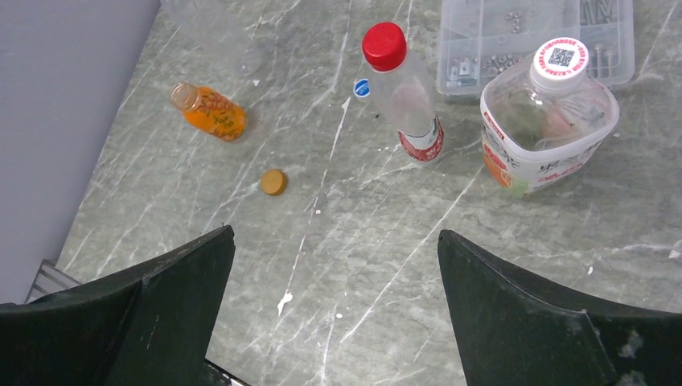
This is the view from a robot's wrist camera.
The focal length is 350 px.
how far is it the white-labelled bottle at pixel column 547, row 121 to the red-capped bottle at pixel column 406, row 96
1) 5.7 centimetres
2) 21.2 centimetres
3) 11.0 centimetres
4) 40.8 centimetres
3
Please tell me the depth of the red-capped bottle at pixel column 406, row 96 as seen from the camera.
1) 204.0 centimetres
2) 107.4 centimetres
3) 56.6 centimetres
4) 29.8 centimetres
4
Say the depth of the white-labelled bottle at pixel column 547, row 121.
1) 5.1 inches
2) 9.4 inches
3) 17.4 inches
2
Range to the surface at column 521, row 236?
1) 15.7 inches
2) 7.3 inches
1
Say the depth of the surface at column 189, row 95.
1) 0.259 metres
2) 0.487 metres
2
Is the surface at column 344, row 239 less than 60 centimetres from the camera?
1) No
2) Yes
2
